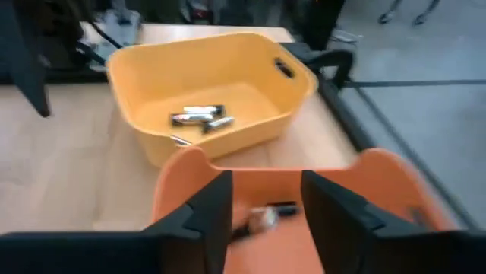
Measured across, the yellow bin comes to nineteen centimetres.
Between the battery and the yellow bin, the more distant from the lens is the yellow bin.
